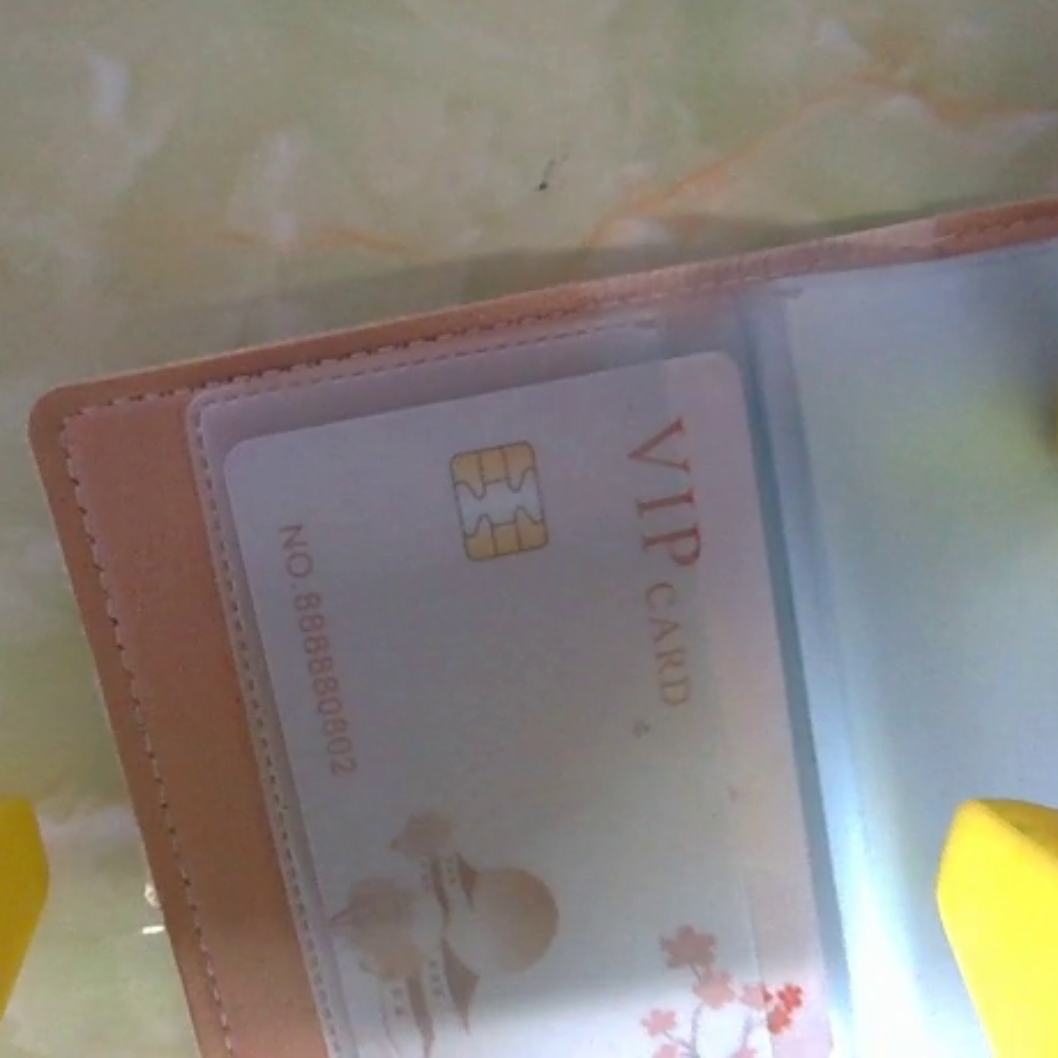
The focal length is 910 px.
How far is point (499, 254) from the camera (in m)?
0.101
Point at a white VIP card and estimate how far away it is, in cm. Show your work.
Location: (508, 586)
Endpoints: (280, 773), (784, 702)
Size in pixels = √((784 − 280)² + (773 − 702)²) = 509 px
Real size ≈ 5.7 cm
Distance = focal length × real size / size in pixels = 910 × 5.7 / 509 = 10.2 cm
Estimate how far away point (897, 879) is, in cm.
10.6
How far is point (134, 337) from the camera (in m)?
0.098
